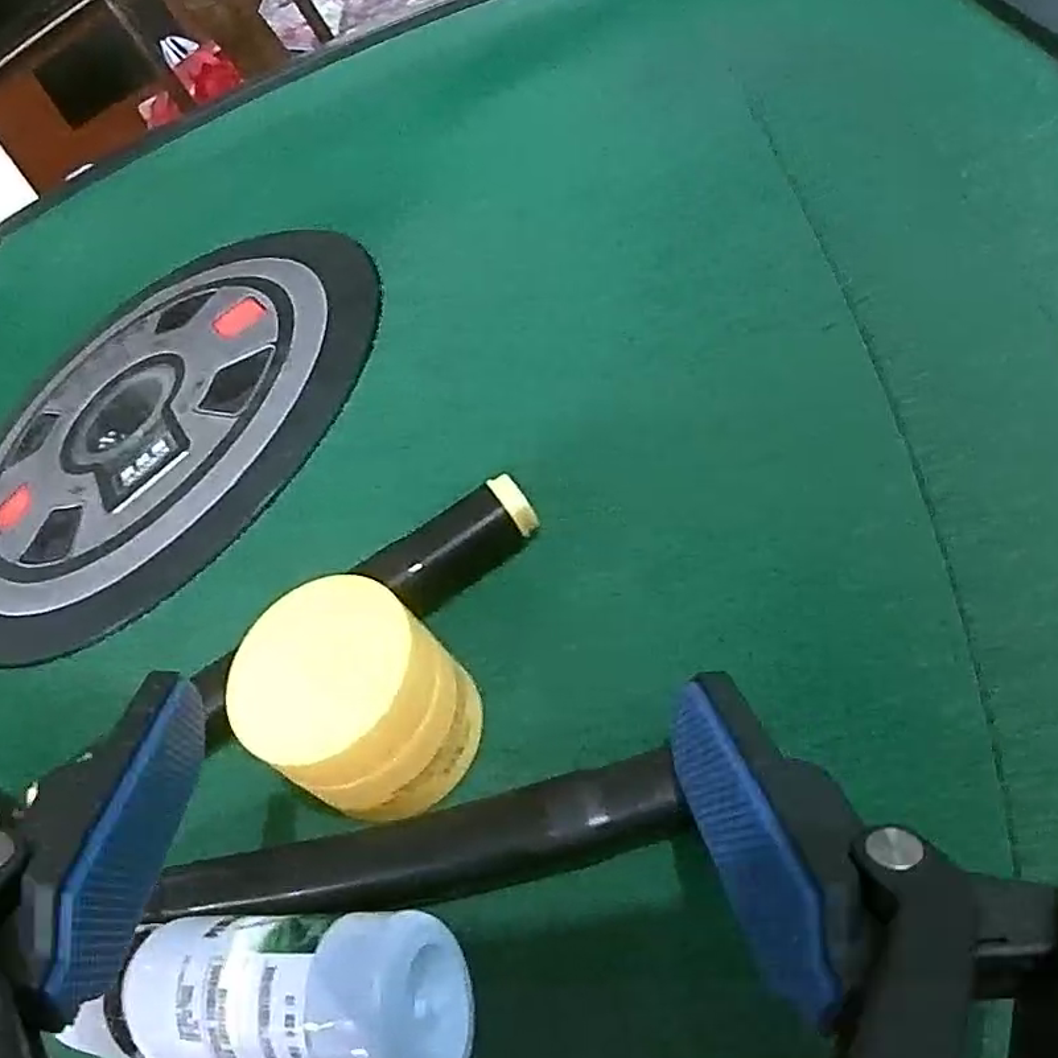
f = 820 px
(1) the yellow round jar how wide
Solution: 5 centimetres
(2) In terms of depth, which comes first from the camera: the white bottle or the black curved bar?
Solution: the white bottle
